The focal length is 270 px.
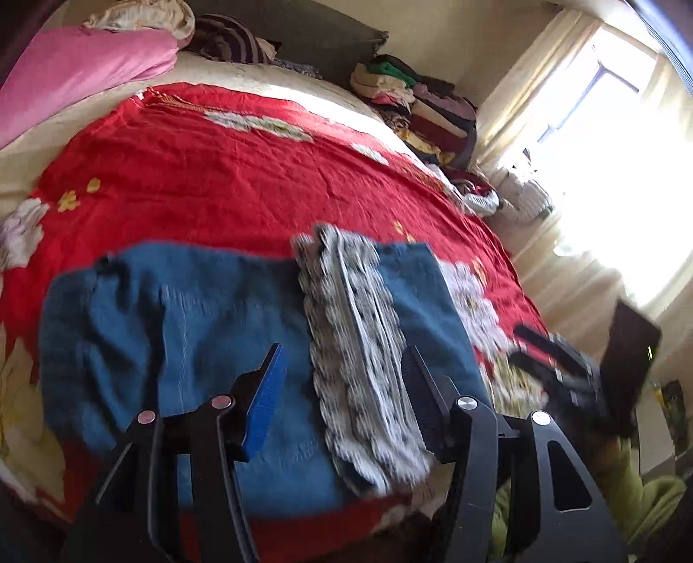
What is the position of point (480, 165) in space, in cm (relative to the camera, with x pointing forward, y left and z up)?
(160.3, -98.7, 87.0)

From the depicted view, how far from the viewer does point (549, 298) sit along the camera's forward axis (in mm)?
1274

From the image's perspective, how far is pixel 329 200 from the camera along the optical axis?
325mm

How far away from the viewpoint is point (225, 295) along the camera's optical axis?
0.495 ft

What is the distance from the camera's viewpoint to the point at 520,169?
1.57 metres

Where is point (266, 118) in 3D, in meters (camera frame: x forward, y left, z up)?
(0.429, 0.153, 0.327)

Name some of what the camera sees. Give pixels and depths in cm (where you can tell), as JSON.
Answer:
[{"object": "blue denim pants", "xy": [207, 329], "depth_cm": 13.2}, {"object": "white lace band", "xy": [350, 329]}, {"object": "bright window", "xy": [606, 130]}, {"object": "red flowered bedspread", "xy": [225, 173], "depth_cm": 25.1}]

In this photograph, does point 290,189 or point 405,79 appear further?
point 405,79

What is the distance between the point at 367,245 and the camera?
0.23m

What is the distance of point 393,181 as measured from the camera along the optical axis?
500 mm

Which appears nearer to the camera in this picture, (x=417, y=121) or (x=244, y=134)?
(x=244, y=134)

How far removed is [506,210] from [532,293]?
0.56 metres

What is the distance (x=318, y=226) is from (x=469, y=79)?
2690 mm

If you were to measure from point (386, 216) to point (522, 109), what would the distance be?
1856 mm

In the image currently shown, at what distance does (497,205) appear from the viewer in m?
1.46

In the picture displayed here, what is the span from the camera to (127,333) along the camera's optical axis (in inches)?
3.64

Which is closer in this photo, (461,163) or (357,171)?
(357,171)

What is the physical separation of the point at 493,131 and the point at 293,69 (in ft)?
4.74
